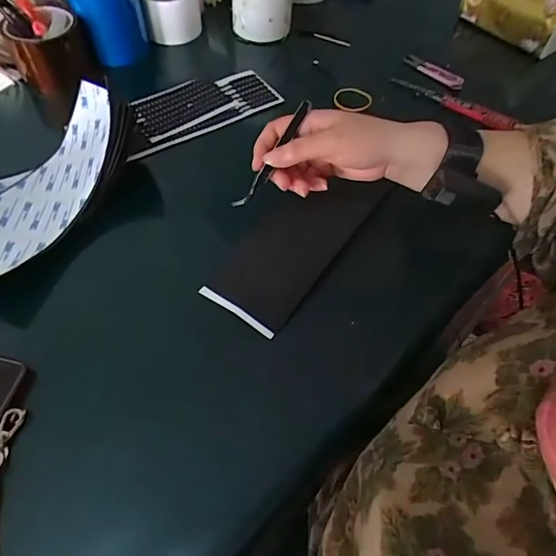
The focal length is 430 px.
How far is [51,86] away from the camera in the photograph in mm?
564

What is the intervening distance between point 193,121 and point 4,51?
26.1 centimetres

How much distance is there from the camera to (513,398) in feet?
0.918

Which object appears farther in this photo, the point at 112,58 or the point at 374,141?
the point at 112,58

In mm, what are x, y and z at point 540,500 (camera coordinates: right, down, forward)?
(136, 115, 223)

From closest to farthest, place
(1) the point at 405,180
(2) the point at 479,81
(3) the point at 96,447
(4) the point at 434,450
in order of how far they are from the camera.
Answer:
(4) the point at 434,450 < (3) the point at 96,447 < (1) the point at 405,180 < (2) the point at 479,81

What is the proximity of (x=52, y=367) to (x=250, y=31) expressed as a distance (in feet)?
1.701

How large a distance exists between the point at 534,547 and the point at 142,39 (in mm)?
682

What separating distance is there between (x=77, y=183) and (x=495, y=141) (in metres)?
0.413

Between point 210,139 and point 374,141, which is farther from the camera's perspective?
point 210,139

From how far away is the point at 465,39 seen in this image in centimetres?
67.2

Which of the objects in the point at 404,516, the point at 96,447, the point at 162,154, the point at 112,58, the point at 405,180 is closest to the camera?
the point at 404,516

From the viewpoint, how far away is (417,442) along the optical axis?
0.980ft

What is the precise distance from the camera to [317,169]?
435 mm

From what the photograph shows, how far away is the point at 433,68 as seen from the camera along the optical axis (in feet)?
1.939

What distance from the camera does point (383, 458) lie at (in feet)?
0.998

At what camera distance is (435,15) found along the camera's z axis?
92.8 centimetres

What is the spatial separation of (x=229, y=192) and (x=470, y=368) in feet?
1.226

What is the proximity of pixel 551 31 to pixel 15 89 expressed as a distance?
72.1 cm

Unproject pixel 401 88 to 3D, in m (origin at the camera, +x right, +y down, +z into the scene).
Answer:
(0.165, -0.253, 0.572)

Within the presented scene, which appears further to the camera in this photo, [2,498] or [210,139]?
[210,139]

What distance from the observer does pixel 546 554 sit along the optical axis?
203 mm

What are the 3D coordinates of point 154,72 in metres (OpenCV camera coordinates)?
(-0.183, -0.303, 0.635)
